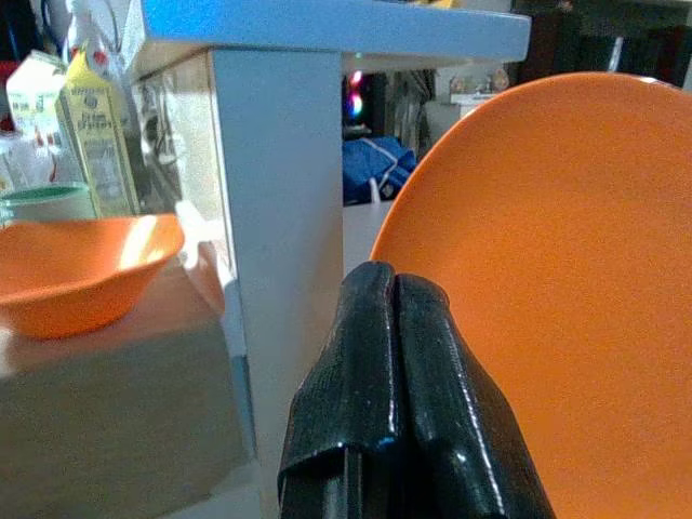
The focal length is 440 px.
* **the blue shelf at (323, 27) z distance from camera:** 10.1 in
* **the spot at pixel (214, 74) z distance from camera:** 9.2 in
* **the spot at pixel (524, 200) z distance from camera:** 6.9 in
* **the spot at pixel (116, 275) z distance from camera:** 10.2 in
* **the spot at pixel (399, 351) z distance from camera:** 2.8 in
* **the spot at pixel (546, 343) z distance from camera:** 6.7 in
